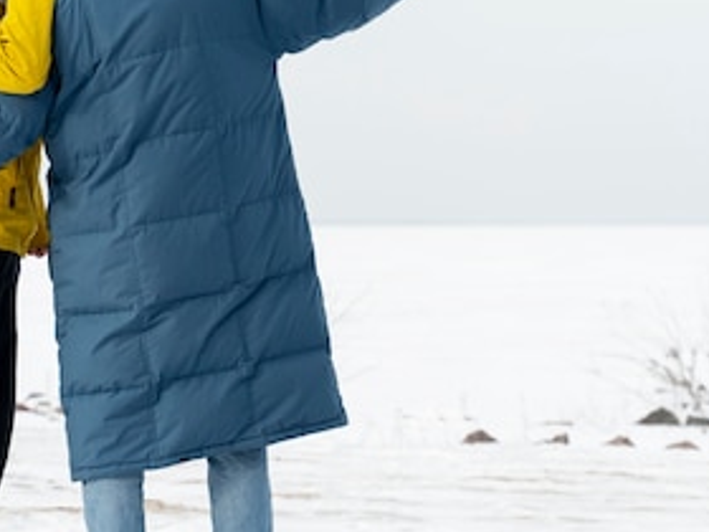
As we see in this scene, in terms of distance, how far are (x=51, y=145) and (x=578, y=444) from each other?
11.0 m

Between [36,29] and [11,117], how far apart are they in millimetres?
193

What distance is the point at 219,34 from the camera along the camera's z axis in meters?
7.80

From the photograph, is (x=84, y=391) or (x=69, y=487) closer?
(x=84, y=391)

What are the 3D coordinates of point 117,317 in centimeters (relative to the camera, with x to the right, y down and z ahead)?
(-50, 11, 776)

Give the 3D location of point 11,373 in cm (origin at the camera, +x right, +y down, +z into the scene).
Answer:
(-77, 24, 828)

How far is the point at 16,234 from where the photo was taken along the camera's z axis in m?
8.07

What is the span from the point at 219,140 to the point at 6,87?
481 mm

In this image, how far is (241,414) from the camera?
7.74 meters

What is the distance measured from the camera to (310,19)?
7.95 meters

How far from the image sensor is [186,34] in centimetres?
775

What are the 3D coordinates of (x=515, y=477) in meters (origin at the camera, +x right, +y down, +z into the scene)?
(0.68, 0.90, 15.50)

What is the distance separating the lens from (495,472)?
15.8 meters

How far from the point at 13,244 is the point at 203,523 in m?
4.63

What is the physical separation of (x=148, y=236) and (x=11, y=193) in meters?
0.47

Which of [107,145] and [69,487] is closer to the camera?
[107,145]

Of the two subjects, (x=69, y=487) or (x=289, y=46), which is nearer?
(x=289, y=46)

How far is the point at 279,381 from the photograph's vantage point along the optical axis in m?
7.80

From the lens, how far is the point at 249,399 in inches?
306

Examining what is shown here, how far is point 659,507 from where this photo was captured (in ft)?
45.1

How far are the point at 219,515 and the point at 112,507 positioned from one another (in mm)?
247
